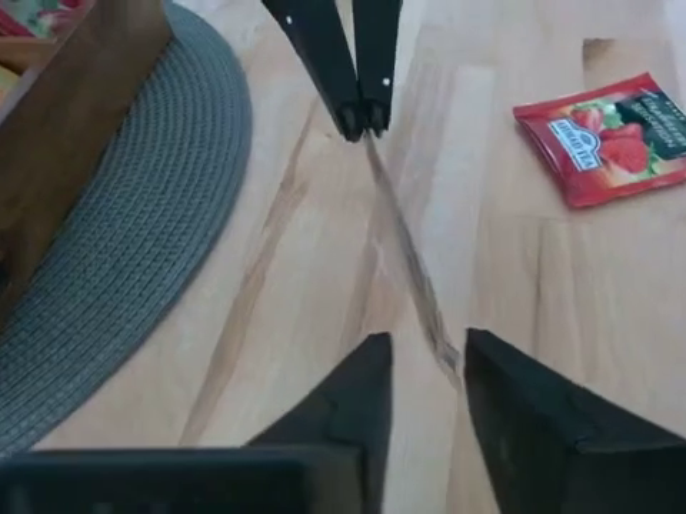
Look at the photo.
**Question:** Range to the sachet located at x=406, y=257?
**Answer:** 19.1 cm.

